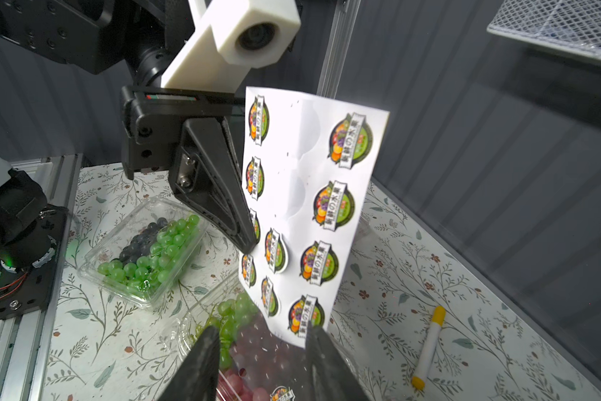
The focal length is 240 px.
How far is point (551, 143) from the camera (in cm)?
38.2
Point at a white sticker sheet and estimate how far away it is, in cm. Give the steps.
Position in the image: (306, 198)
Edges: (267, 325), (319, 96)
Size in pixels = sqrt((319 - 267)^2 + (325 - 96)^2) = 235 px
Physical size: about 11.5 cm
Depth = focal length * physical size / size in pixels = 240 * 11.5 / 235 = 11.7 cm
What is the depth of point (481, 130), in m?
0.461
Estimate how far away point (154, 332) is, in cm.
35.2
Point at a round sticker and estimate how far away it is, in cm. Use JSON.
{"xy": [282, 400], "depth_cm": 23.2}
